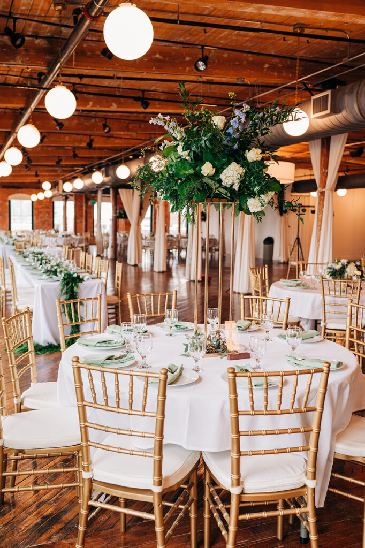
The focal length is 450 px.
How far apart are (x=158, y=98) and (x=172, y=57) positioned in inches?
79.4

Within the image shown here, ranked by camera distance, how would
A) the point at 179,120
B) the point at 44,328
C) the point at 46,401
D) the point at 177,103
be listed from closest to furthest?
the point at 46,401, the point at 44,328, the point at 177,103, the point at 179,120

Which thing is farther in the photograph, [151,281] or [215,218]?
[215,218]

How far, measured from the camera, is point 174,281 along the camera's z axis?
11281 millimetres

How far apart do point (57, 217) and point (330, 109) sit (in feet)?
71.5

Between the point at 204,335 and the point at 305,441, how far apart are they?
0.91m

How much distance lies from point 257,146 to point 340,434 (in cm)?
169

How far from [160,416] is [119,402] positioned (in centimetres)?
22

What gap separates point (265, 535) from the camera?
234cm

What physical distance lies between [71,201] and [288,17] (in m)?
21.9

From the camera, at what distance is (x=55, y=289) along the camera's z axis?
5535mm

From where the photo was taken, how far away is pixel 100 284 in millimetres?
5934

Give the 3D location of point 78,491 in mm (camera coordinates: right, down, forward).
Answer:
(-575, 1198, 2463)

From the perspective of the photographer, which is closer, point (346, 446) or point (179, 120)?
point (346, 446)

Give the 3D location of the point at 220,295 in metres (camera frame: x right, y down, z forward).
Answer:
(0.24, 0.13, 2.78)

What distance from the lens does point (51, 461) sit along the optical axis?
9.87 feet

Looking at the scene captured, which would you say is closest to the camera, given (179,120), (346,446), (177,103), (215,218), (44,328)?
(346,446)

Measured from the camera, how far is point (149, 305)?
829cm

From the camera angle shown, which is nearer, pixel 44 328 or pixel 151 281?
pixel 44 328

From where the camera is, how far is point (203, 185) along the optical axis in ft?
8.30

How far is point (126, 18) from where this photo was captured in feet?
8.45

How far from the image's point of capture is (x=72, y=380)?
2.50 m

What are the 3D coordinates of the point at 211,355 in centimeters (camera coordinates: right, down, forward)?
(17, 49, 265)
